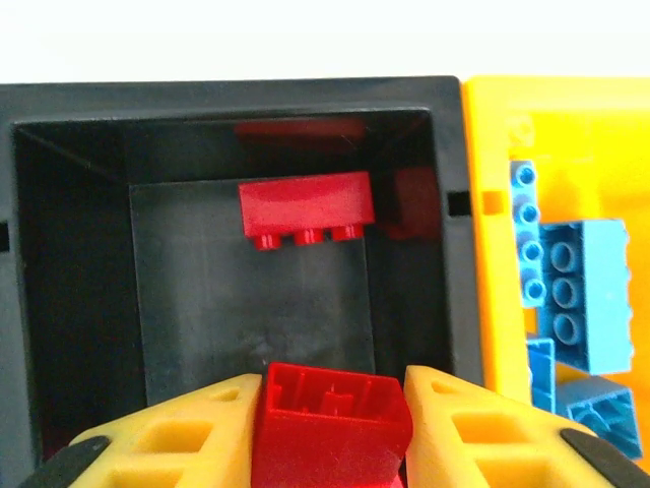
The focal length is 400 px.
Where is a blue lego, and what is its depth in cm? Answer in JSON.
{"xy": [585, 314], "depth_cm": 16.3}
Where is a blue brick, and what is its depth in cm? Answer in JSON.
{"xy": [522, 170], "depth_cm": 16.8}
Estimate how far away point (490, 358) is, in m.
0.106
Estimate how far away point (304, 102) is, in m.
0.102
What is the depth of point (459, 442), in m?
0.061
